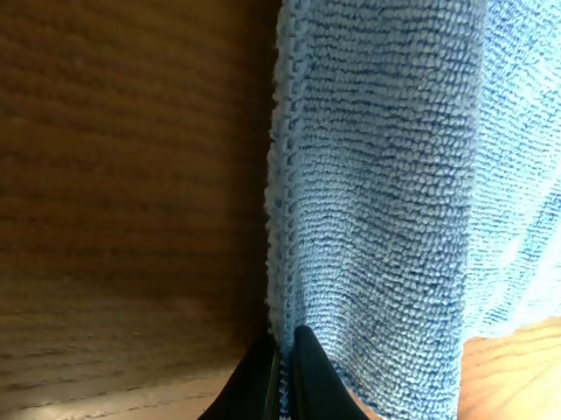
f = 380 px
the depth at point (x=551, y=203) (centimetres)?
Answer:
14
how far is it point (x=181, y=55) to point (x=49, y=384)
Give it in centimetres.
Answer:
7
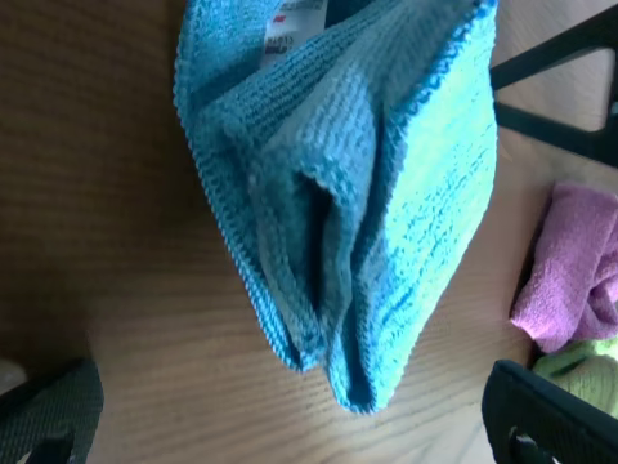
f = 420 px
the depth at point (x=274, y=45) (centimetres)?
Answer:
12
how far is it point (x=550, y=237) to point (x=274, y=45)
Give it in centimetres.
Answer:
32
